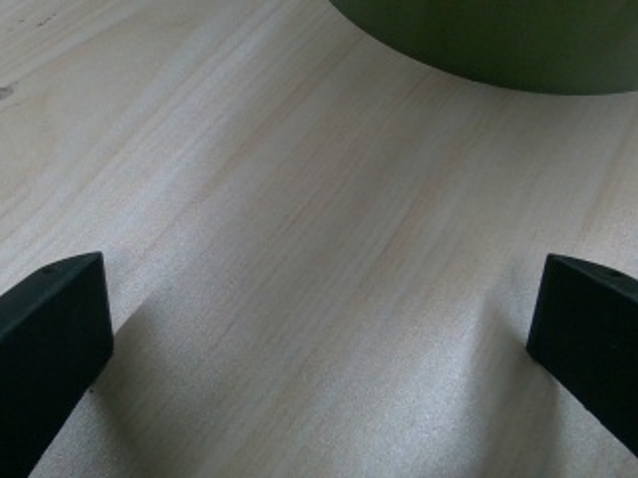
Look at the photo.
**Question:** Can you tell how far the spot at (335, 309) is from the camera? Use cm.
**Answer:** 10

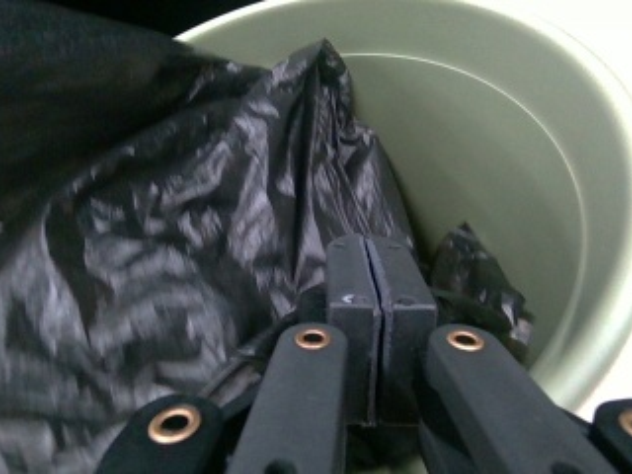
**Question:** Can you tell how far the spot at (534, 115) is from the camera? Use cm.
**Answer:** 17

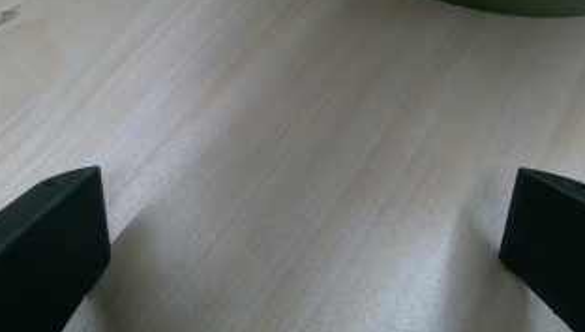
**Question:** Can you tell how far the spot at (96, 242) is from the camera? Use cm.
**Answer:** 8

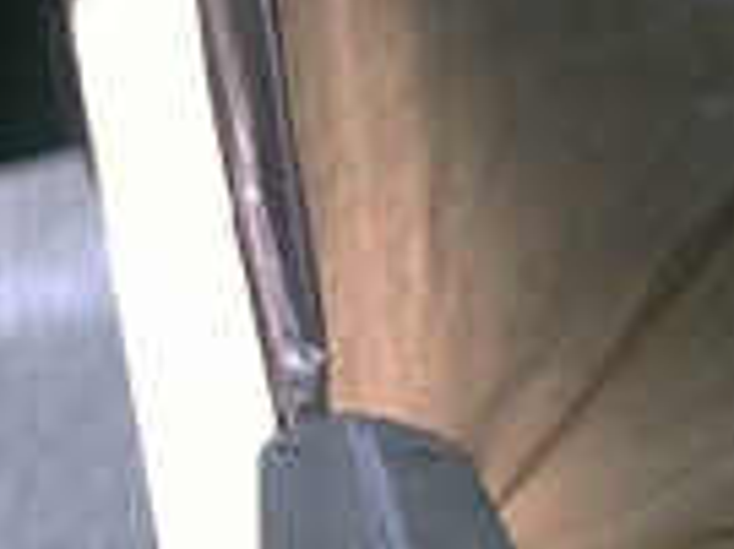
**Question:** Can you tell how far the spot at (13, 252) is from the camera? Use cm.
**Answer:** 154

